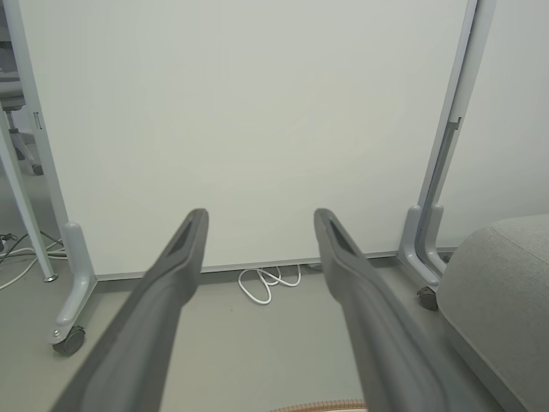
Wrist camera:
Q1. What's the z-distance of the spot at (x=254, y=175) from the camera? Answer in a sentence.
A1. It's roughly 0.730 metres from the lens.

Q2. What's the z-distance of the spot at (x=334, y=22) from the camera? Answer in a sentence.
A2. It's roughly 0.606 metres from the lens.

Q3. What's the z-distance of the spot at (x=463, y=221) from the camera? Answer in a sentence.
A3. It's roughly 0.934 metres from the lens.

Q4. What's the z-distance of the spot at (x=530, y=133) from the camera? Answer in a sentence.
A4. It's roughly 0.827 metres from the lens.

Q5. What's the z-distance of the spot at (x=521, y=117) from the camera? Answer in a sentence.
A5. It's roughly 0.796 metres from the lens.

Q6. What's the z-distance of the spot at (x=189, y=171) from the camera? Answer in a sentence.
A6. It's roughly 0.694 metres from the lens.

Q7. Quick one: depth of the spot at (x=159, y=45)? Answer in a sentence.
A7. The camera is 0.567 metres from the spot at (x=159, y=45).

